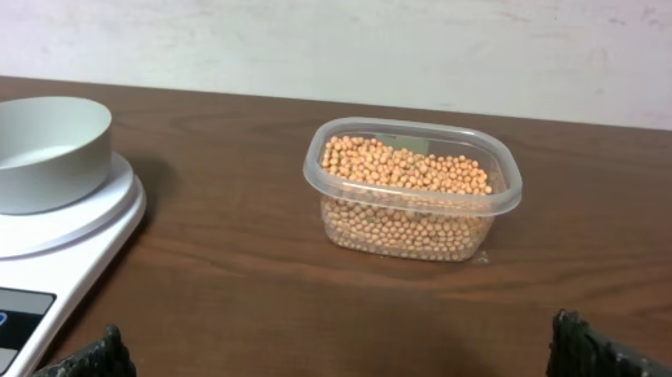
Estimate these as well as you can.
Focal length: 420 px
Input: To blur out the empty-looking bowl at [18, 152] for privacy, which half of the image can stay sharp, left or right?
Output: right
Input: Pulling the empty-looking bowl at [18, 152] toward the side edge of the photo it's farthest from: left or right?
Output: right
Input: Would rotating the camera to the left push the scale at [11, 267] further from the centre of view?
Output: no
